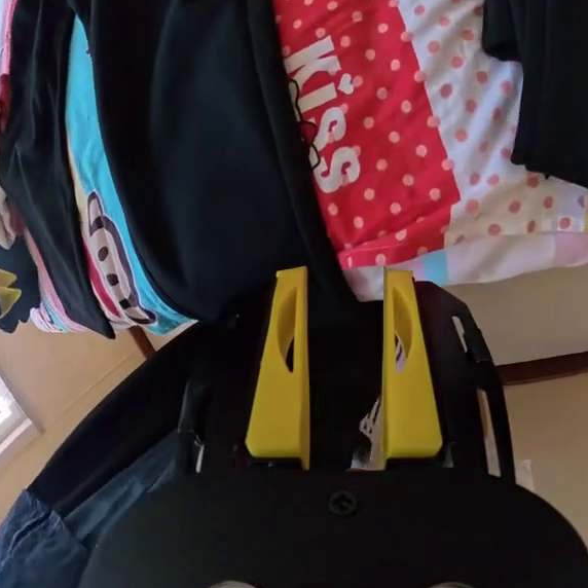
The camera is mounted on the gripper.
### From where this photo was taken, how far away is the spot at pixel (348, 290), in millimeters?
The camera is 244 mm from the spot at pixel (348, 290).

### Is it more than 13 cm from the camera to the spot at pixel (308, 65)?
Yes

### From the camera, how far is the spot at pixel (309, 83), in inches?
It's 7.1 in away.

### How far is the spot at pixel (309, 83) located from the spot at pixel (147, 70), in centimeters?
It's about 18.3 cm.

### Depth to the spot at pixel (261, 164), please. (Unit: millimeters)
That's 216 mm.

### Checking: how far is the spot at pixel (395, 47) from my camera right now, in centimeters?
14.5 cm from the camera.

